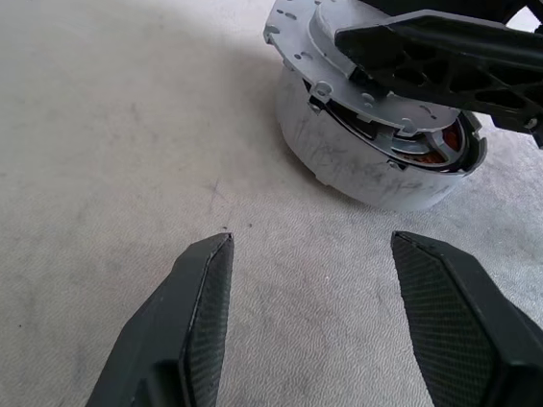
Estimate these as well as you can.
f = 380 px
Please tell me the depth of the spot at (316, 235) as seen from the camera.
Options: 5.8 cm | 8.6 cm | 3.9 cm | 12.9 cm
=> 12.9 cm
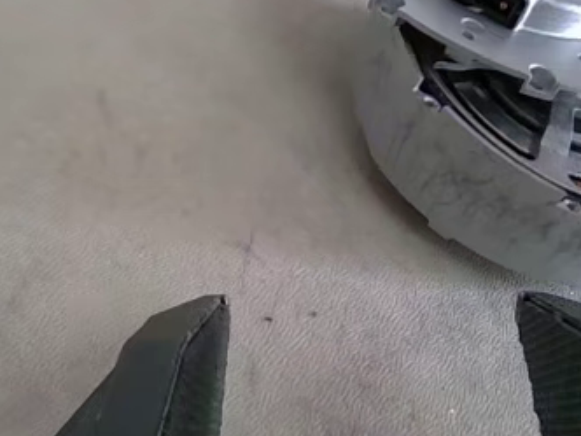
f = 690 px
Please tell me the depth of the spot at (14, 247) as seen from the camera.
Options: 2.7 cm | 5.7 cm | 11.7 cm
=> 11.7 cm
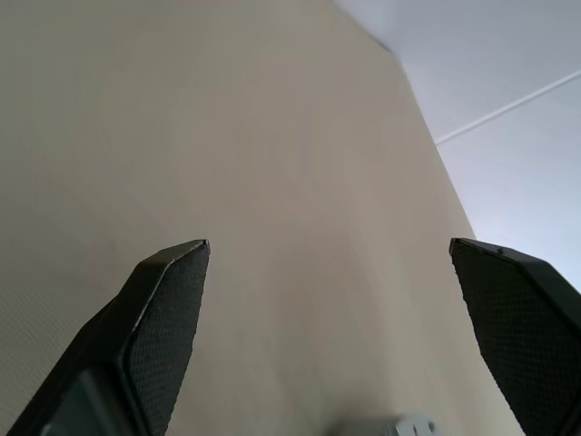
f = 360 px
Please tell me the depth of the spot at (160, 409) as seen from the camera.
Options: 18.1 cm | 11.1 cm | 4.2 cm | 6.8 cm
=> 6.8 cm
